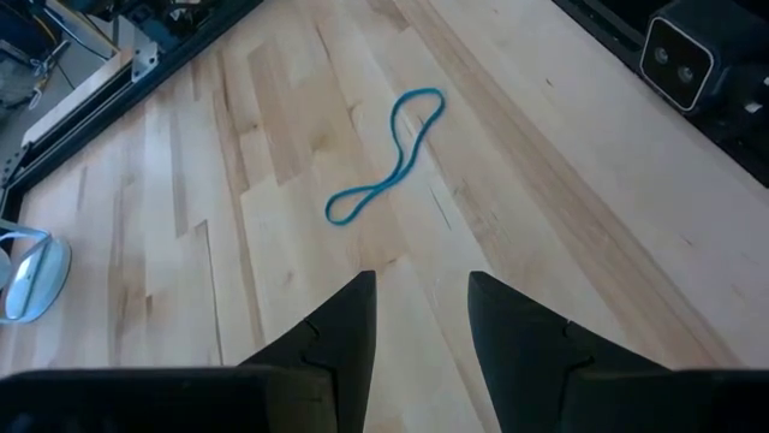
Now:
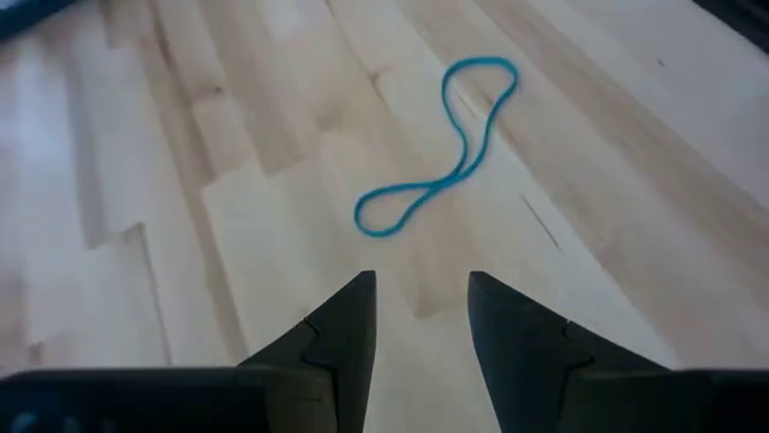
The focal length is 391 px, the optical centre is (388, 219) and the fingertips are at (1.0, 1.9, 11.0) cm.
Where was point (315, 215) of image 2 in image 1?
[303, 211]
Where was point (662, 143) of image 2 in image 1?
[536, 146]
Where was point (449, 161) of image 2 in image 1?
[389, 169]
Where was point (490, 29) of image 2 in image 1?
[432, 64]
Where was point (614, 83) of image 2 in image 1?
[511, 101]
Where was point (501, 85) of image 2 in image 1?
[432, 109]
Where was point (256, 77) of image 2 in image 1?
[278, 115]
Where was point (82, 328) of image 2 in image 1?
[171, 290]
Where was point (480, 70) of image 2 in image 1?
[419, 98]
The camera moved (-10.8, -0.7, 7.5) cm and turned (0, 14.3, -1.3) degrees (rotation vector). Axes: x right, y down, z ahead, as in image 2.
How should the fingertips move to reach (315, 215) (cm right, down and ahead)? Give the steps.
In image 1: (303, 211)
Lens distortion: small
With the camera's turn undone = (303, 211) rotated by (0, -14.3, 1.3) degrees = (193, 207)
Disparity in x = 193 - 315 = -122 px
Pixels from centre = 193 - 388 = -195 px
Depth = (focal length × move right - pixels from centre × move ahead) / disparity = (391 × (-10.8) - (-195) × 7.5) / (-122) = (-4222.8 - (-1462.5)) / (-122) = -2760.3 / (-122) = 22.6 cm
Right of the camera = (x - centre x) × depth / focal length = (315 - 388) × 22.6 / 391 = -4.2 cm
Down from the camera = (y - centre y) × depth / focal length = (215 - 219) × 22.6 / 391 = -0.2 cm
Offset = (right, down, depth) - fingertips = (-4.2, -0.2, 22.6) - (1.0, 1.9, 11.0) = (-5.2, -2.1, 11.6) cm
Between the fingers? no
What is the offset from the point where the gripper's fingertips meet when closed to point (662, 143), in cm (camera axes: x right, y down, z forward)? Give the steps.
In image 1: (536, 146)
Lens distortion: small
With the camera's turn undone = (536, 146) rotated by (0, -14.3, 1.3) degrees = (434, 152)
Disparity in x = 434 - 662 = -228 px
Pixels from centre = 434 - 388 = 46 px
Depth = (focal length × move right - pixels from centre × move ahead) / disparity = (391 × (-10.8) - 46 × 7.5) / (-228) = (-4222.8 - 345) / (-228) = -4567.8 / (-228) = 20.0 cm
Right of the camera ≈ 14.3 cm
Down from the camera ≈ -4.0 cm
Offset = (right, down, depth) - fingertips = (14.3, -4.0, 20.0) - (1.0, 1.9, 11.0) = (13.3, -5.9, 9.0) cm
Between the fingers? no
